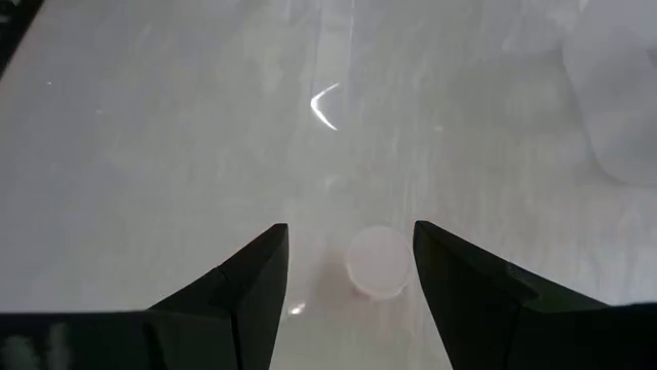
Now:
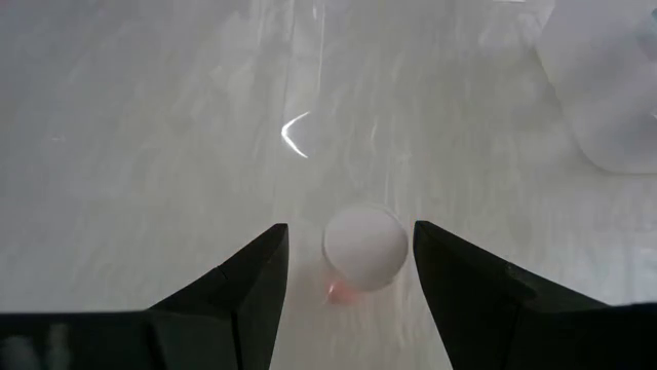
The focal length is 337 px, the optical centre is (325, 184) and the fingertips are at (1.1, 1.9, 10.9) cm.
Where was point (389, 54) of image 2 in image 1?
[416, 57]
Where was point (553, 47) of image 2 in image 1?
[579, 54]
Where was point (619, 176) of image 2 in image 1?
[630, 186]
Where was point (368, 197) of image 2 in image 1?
[387, 199]
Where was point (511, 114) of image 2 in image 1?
[532, 121]
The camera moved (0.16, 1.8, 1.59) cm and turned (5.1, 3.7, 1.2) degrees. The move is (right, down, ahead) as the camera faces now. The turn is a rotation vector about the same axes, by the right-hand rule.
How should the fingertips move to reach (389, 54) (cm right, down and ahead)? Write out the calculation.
In image 1: (416, 57)
Lens distortion: small
Corrected for the turn = (416, 57) rotated by (-5.1, -3.7, -1.2) degrees = (389, 90)
Disparity in y = 90 - 54 = 36 px
Pixels from centre = 90 - 184 = -94 px
Depth = (focal length · move down - pixels from centre · move ahead) / disparity = (337 · 1.8 - (-94) · 1.59) / 36 = (606.6 - (-149.46)) / 36 = 756.06 / 36 = 21.0 cm
Right of the camera = (x - centre x) · depth / focal length = (389 - 325) · 21.0 / 337 = 4.0 cm
Down from the camera = (y - centre y) · depth / focal length = (54 - 184) · 21.0 / 337 = -8.1 cm
From the fingertips = (right, down, depth) - fingertips = (4.0, -8.1, 21.0) - (1.1, 1.9, 10.9) = (2.9, -10.0, 10.1) cm
Would the fingertips close on that exact spot? no
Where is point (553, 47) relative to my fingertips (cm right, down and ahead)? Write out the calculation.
In image 1: (579, 54)
Lens distortion: small
Corrected for the turn = (579, 54) rotated by (-5.1, -3.7, -1.2) degrees = (538, 88)
Disparity in y = 88 - 47 = 41 px
Pixels from centre = 88 - 184 = -96 px
Depth = (focal length · move down - pixels from centre · move ahead) / disparity = (337 · 1.8 - (-96) · 1.59) / 41 = (606.6 - (-152.64)) / 41 = 759.24 / 41 = 18.5 cm
Right of the camera ≈ 12.7 cm
Down from the camera ≈ -7.6 cm
From the fingertips = (right, down, depth) - fingertips = (12.7, -7.6, 18.5) - (1.1, 1.9, 10.9) = (11.6, -9.5, 7.6) cm
Would the fingertips close on that exact spot? no
